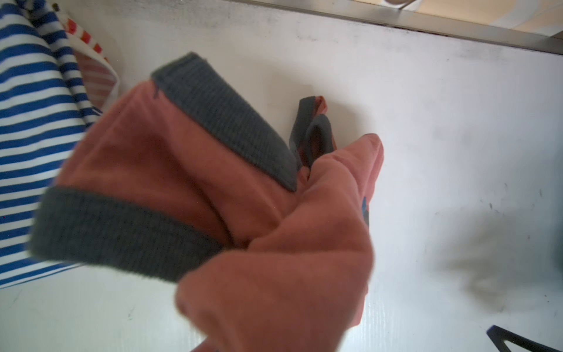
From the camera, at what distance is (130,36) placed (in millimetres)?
193

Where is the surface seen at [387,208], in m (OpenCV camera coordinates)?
(0.141, 0.041, 0.259)

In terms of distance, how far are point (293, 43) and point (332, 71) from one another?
0.06 meters

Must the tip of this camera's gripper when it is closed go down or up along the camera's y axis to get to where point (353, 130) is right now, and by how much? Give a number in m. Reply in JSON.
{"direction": "up", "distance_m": 0.104}

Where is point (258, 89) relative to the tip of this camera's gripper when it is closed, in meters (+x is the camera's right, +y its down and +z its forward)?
(-0.024, -0.143, 0.130)

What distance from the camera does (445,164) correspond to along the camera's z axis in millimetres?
274

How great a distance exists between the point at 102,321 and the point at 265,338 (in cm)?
25.6

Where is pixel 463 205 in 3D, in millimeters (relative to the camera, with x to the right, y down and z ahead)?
(263, 41, 282)

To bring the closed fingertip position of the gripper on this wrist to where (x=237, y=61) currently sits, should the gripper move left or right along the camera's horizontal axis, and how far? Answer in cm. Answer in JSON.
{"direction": "left", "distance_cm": 4.7}

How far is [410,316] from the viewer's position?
0.897ft

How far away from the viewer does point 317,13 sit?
241 mm

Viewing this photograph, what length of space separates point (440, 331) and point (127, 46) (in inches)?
20.20

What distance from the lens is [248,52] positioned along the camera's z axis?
0.725ft

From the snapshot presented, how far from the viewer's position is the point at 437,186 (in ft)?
0.90

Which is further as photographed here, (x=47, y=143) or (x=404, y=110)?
(x=404, y=110)

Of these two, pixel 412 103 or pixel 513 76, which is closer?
pixel 412 103

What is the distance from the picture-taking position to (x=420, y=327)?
0.910 ft

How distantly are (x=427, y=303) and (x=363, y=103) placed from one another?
275mm

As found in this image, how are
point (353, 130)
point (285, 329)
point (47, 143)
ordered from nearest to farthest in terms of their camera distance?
point (285, 329) < point (47, 143) < point (353, 130)

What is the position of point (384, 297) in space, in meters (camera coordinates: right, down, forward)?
(0.140, 0.154, 0.264)

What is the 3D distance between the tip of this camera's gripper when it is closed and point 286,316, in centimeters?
3.0

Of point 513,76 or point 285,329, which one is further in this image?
point 513,76

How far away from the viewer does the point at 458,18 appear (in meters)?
0.28

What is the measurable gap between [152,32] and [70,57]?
0.304 ft

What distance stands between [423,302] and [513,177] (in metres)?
0.23

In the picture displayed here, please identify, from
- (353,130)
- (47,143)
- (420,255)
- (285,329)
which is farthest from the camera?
(420,255)

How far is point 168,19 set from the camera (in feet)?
0.67
